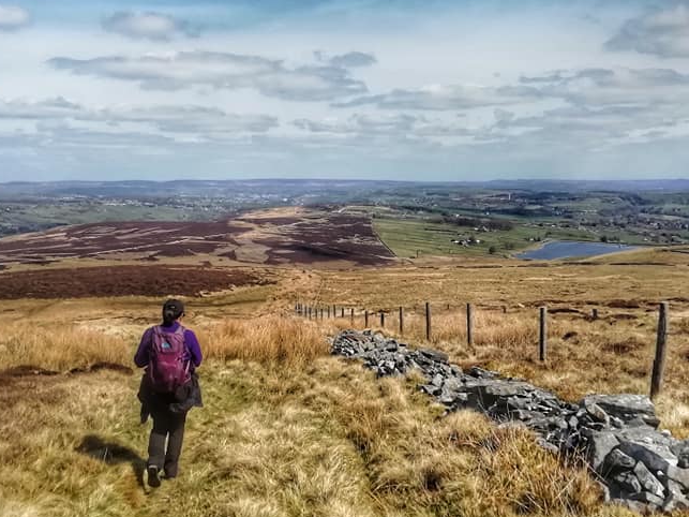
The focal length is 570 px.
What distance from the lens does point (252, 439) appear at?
8.77 m

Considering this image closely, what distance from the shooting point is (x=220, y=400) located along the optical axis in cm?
1166

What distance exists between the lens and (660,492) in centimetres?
632

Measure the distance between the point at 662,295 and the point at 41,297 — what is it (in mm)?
63410

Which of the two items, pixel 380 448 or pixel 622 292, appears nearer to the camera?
pixel 380 448

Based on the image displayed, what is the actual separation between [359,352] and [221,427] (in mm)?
6032

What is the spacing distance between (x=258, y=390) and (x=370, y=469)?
4896mm

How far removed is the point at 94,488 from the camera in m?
7.20

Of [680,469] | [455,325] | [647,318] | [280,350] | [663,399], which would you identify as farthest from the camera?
[647,318]

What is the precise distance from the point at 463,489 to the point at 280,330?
10.5 meters

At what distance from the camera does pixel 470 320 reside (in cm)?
1946

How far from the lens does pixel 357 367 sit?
1333cm

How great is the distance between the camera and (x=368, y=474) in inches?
305

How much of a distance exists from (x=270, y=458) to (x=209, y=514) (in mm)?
1532

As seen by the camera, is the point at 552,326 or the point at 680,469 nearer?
the point at 680,469

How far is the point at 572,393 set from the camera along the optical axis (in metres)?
11.6

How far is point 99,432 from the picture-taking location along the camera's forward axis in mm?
9094

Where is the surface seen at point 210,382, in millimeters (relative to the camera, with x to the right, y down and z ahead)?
(-3060, 2838, 12903)

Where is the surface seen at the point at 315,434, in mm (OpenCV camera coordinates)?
(-479, 2885, 9261)

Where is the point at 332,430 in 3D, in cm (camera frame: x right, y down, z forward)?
(-20, 288, 947)

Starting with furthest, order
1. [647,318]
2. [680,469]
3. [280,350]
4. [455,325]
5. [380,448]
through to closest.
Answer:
[647,318] → [455,325] → [280,350] → [380,448] → [680,469]

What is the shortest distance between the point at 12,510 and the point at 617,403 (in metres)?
8.29

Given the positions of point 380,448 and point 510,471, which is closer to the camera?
point 510,471
